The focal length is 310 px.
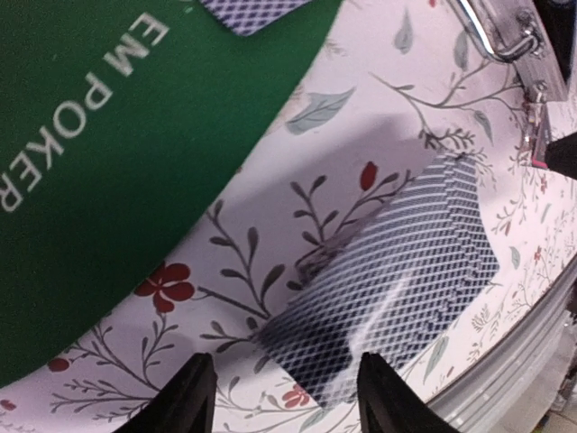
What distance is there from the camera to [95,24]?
0.065m

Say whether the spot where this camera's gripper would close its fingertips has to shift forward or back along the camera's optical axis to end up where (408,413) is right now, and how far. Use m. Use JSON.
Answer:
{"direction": "back", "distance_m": 0.037}

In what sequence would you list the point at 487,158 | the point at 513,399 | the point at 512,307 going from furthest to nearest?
the point at 513,399 → the point at 512,307 → the point at 487,158

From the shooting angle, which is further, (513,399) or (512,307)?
(513,399)

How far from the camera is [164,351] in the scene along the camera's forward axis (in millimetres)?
91

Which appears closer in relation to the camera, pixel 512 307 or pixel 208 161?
pixel 208 161

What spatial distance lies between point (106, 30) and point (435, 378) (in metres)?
0.238

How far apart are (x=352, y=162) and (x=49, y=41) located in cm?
10.9

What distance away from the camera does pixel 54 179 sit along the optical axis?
0.069 metres

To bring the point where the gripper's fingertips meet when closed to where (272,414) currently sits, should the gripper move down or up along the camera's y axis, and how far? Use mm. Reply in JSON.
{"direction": "down", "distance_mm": 36}

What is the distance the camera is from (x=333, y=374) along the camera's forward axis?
8.9 centimetres

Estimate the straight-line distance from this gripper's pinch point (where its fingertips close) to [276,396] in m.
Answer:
0.032

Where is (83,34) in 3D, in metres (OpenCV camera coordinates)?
(-0.058, -0.051, 0.065)

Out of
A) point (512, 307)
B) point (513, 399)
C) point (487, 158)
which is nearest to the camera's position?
point (487, 158)

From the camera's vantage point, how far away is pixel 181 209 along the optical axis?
0.086 m

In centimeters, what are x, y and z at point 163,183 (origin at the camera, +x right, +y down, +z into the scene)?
(-3.5, -0.8, 8.2)

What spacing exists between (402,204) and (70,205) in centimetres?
10.3

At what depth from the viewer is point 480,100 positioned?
0.458 feet

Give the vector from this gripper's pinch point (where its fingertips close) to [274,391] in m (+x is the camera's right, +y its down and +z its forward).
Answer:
(-0.005, 0.022, 0.018)

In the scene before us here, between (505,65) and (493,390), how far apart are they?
0.945 ft

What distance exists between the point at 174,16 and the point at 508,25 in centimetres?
19.0

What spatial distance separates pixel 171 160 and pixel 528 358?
1.343 feet

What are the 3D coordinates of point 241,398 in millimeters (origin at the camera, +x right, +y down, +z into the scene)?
(-18, 74, 106)

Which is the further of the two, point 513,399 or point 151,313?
point 513,399

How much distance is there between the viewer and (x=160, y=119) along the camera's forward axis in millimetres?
79

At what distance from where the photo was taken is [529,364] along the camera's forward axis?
0.863 ft

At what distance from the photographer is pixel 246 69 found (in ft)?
0.283
